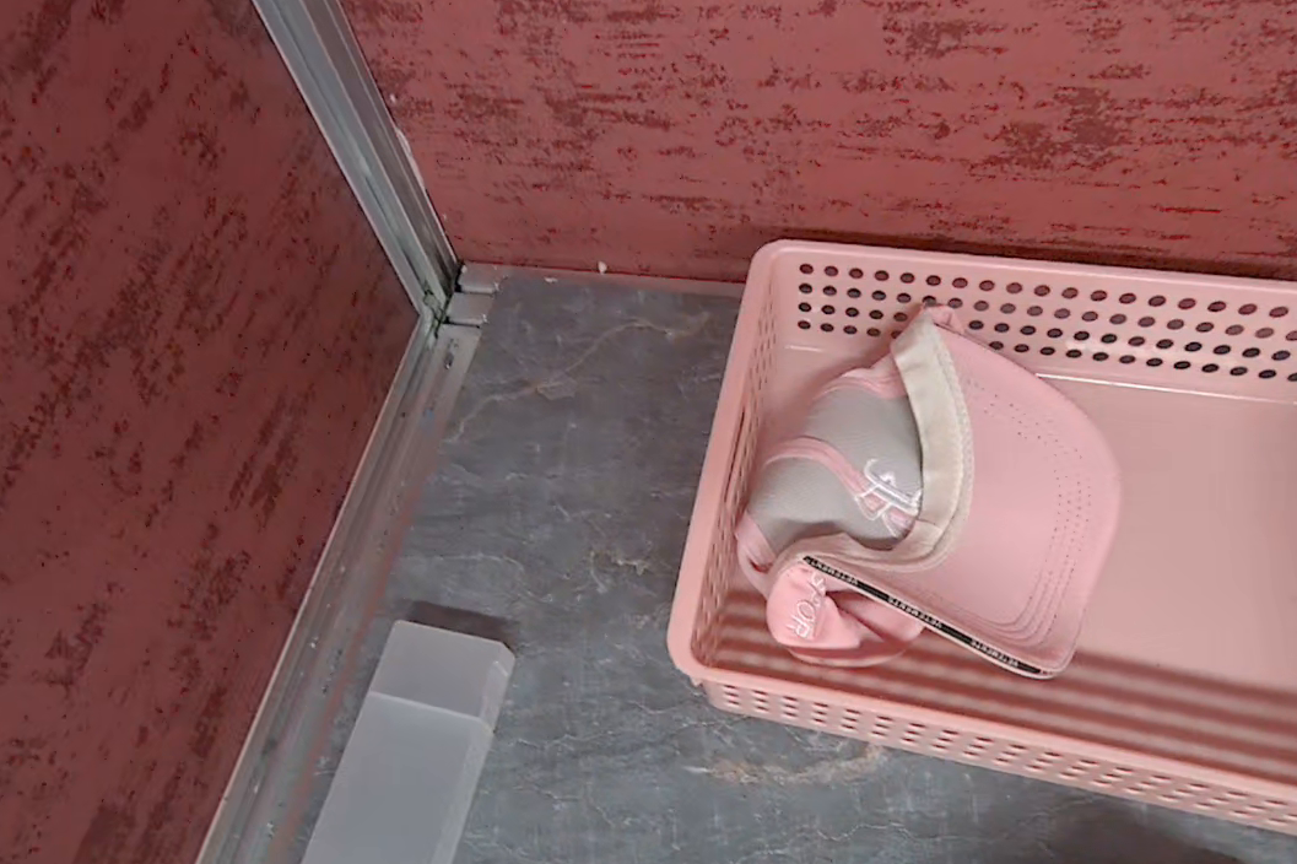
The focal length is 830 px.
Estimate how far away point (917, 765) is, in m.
0.427
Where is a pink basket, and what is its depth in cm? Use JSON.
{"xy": [1265, 555], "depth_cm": 44.8}
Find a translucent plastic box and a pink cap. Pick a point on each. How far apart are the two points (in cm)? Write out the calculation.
Translucent plastic box: at (377, 859), depth ~ 41.2 cm
Pink cap: at (947, 517), depth ~ 46.1 cm
Gap in the image plane ~ 34.0 cm
Depth gap = 46.1 - 41.2 = 4.9 cm
Distance = sqrt(gap in the image plane**2 + depth gap**2) = sqrt(34.0**2 + 4.9**2) = 34.4 cm
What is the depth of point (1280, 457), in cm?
47.1
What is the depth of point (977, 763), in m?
0.418
